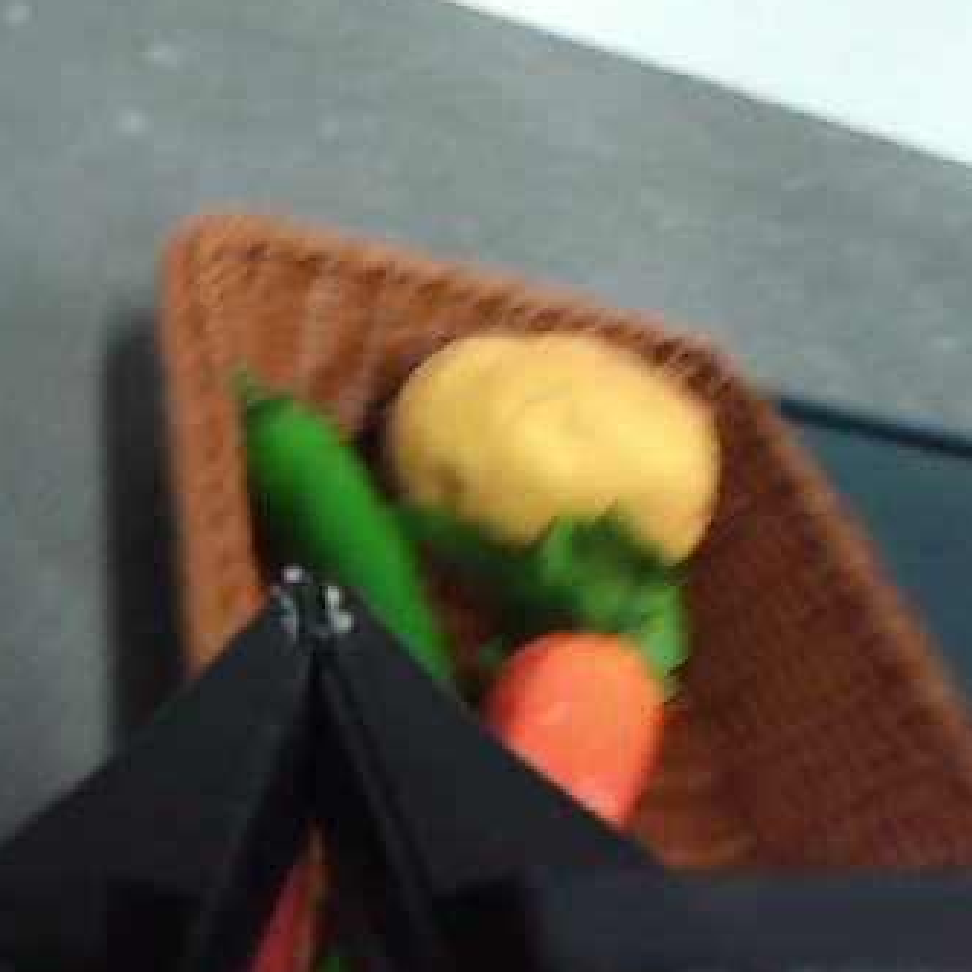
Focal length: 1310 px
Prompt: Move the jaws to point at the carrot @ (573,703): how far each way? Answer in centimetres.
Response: right: 5.7, down: 10.1

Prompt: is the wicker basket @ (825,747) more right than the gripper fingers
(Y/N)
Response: Y.

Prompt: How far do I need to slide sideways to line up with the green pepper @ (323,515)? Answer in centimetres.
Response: right: 0.2

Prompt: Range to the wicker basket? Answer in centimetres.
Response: 33.0

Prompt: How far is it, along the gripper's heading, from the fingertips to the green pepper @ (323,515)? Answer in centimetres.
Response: 17.1

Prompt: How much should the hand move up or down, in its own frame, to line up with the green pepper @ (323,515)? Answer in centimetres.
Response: down: 7.7

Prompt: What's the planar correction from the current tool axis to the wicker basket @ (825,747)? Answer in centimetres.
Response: right: 12.7, down: 13.5

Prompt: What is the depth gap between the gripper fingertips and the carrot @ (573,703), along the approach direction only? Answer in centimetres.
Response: 12.9

